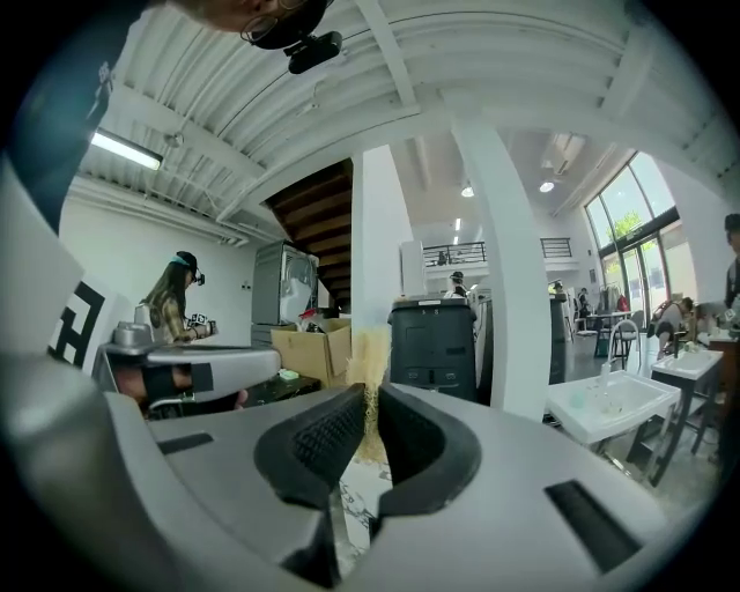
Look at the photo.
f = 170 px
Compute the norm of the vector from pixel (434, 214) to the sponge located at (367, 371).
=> roughly 5.48 metres
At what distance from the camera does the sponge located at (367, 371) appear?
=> roughly 0.11 metres
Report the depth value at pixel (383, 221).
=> roughly 1.66 metres
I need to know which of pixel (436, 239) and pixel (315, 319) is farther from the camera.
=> pixel (436, 239)
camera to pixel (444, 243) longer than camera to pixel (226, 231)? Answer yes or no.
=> yes
